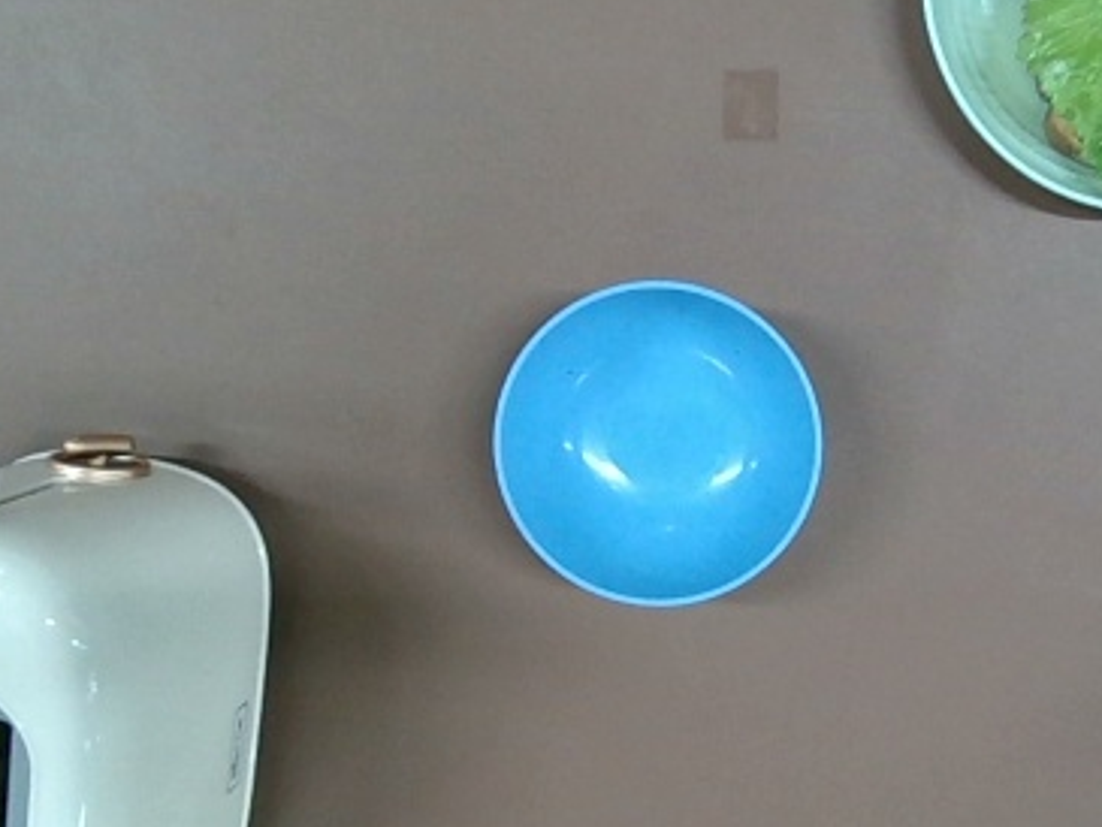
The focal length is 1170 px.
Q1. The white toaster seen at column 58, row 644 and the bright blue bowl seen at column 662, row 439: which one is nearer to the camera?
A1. The white toaster

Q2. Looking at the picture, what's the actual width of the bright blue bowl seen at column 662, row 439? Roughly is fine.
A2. 5 inches

